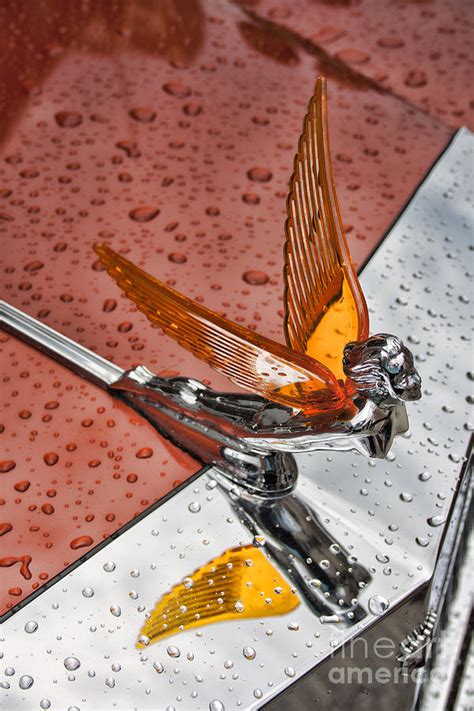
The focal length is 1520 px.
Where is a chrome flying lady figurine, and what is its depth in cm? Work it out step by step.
Pixel: (296, 372)
Edges: (254, 486), (323, 78)
Size in the image = sqrt((323 - 254)^2 + (486 - 78)^2) = 414 px
Physical size: about 18.5 cm
Depth = focal length * physical size / size in the image = 1520 * 18.5 / 414 = 67.9 cm
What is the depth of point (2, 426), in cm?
74.1
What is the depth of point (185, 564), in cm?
70.8
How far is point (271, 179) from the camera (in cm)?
87.7
